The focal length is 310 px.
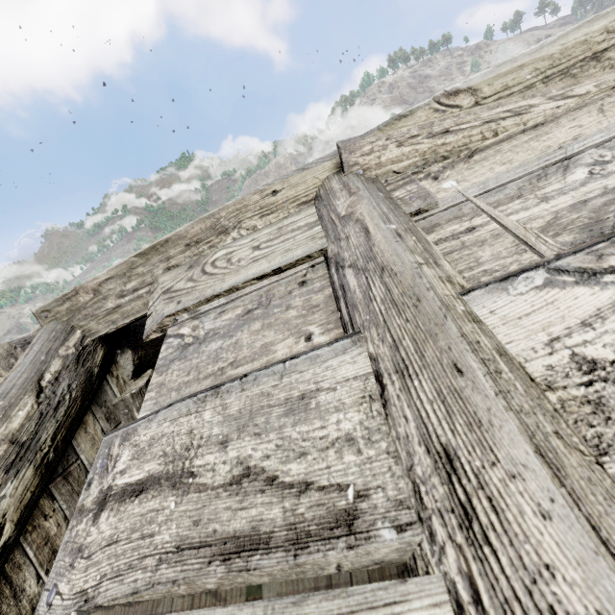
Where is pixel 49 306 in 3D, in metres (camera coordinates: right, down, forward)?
(-1.99, -0.01, 2.38)

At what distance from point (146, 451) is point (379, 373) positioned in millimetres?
877

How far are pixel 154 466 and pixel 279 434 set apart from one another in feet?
1.59

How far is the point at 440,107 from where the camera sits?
5.46 feet

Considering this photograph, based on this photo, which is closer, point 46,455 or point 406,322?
point 406,322

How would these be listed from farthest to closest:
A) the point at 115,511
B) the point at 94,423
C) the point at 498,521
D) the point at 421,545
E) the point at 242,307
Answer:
the point at 94,423 → the point at 242,307 → the point at 115,511 → the point at 421,545 → the point at 498,521

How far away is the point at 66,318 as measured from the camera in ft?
7.83

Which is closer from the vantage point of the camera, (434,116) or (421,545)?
(421,545)

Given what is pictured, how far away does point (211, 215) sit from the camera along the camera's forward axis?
2.01 meters

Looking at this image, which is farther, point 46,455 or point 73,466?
point 73,466

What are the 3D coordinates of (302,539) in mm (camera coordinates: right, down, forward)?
(-12, 524, 694)

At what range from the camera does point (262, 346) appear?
1.25 m

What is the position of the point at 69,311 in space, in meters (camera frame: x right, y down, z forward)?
(-1.83, 0.03, 2.37)

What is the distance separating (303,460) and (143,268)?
1916 mm

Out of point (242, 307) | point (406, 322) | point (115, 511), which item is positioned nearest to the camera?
point (406, 322)

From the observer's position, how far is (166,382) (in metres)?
1.36

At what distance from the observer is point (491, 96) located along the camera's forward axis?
162cm

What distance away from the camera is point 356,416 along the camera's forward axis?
32.4 inches

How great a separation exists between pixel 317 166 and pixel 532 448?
1.71 meters

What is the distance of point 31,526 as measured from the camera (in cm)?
173

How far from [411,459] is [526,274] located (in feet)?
1.98

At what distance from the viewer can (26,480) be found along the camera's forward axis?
172 cm

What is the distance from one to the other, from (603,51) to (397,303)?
1.83 metres
